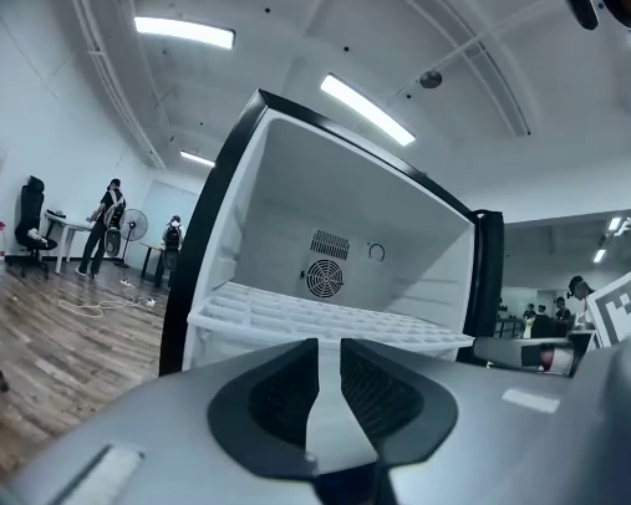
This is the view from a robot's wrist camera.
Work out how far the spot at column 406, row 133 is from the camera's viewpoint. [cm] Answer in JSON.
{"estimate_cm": 172.8}
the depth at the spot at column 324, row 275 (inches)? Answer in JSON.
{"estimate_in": 15.2}
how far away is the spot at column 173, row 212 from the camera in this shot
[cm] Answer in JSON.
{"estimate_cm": 365.7}
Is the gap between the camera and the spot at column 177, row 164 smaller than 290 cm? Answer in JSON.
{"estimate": false}
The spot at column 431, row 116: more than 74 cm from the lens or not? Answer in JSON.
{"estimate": true}
